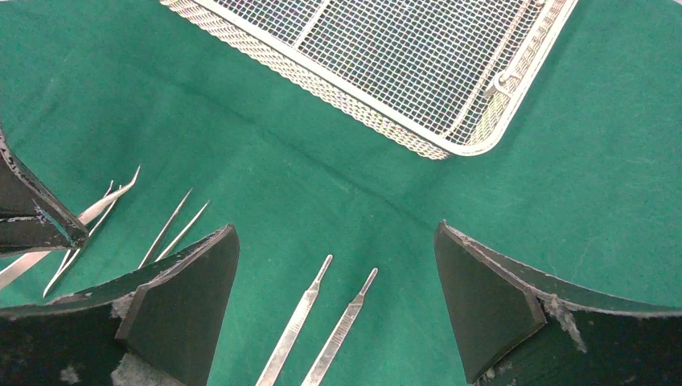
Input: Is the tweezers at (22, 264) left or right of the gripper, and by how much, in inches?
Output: Left 9.6 in.
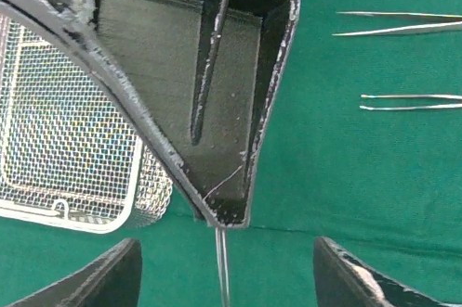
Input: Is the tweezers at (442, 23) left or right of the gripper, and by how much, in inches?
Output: Right 5.9 in.
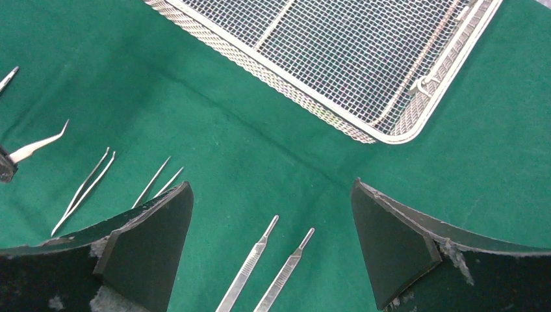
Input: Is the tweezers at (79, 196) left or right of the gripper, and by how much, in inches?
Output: Left 7.6 in.
